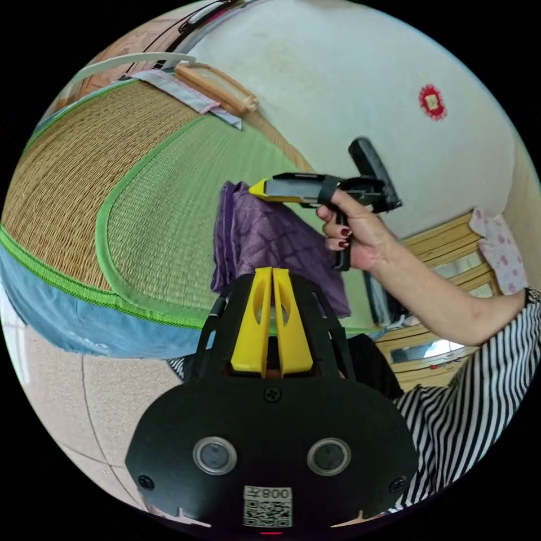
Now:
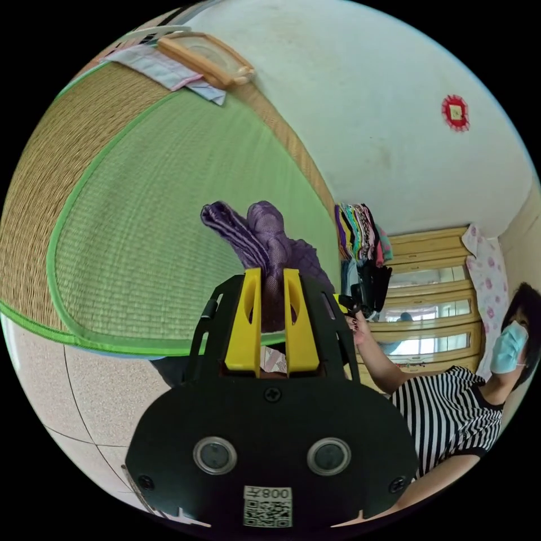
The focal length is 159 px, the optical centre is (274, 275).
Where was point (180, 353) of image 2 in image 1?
hidden
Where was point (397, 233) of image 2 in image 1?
[410, 235]
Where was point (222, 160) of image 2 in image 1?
[253, 171]
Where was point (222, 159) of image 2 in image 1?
[253, 171]
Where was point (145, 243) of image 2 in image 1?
[204, 222]
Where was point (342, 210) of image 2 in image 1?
hidden
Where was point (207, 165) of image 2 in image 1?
[243, 173]
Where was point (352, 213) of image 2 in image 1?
hidden
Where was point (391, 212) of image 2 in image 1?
[397, 214]
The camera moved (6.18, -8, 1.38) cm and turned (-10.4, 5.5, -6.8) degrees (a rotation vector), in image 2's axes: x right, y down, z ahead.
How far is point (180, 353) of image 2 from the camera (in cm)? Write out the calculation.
In image 1: hidden, so can't triangulate
Depth by eye ≈ 18.3 cm
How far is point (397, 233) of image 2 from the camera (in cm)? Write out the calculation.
In image 1: (410, 235)
Lens distortion: too large to triangulate
Depth by eye ≈ 137.5 cm
